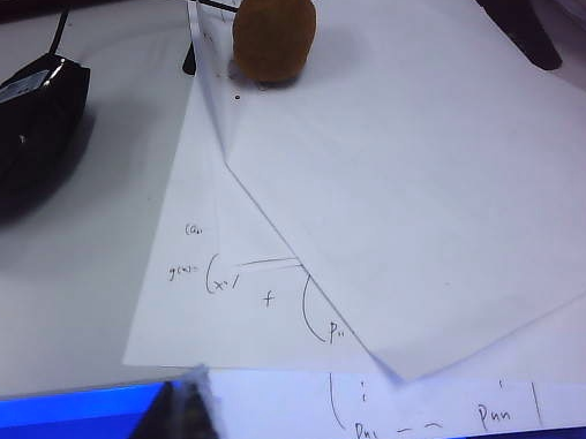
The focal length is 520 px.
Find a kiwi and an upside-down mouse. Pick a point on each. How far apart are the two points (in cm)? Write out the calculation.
Kiwi: pixel (276, 29), depth ≈ 31.4 cm
Upside-down mouse: pixel (14, 137), depth ≈ 26.0 cm
Difference in the image plane ≈ 15.2 cm
Depth difference = 31.4 - 26.0 = 5.4 cm
Straight-line distance = √(difference in the image plane² + depth difference²) = √(15.2² + 5.4²) = 16.1 cm
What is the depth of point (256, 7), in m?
0.316
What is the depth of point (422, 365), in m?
0.204
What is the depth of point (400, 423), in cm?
19.0
